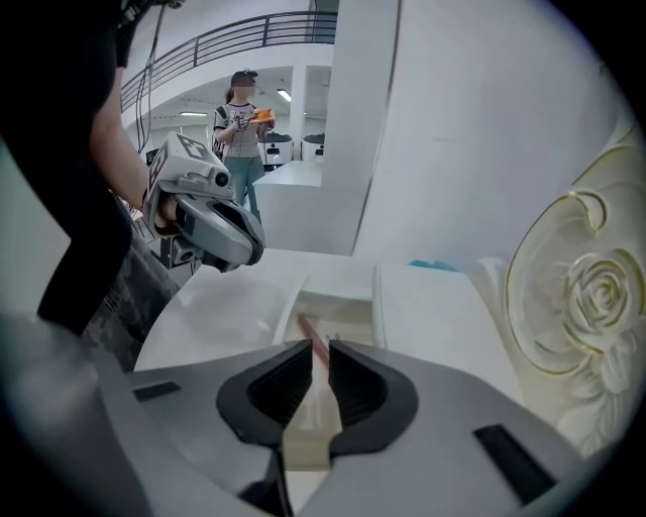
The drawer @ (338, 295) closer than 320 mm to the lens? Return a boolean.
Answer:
true
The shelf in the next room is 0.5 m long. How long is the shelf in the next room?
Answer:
The shelf in the next room is 0.5 m long.
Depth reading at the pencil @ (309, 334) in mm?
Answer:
156
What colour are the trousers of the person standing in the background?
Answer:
They are a greenish teal.
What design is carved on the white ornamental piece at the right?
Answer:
It has a carved rose with leaves.
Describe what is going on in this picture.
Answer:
A gripper with black jaws is held in front of a white table with an open compartment that has a thin reddish stick in it. On the left, a person in dark clothing holds another grey and white gripper device. Further back, someone in a cap stands holding an orange object, below a balcony with a dark railing.
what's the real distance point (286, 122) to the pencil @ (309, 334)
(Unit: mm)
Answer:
3665
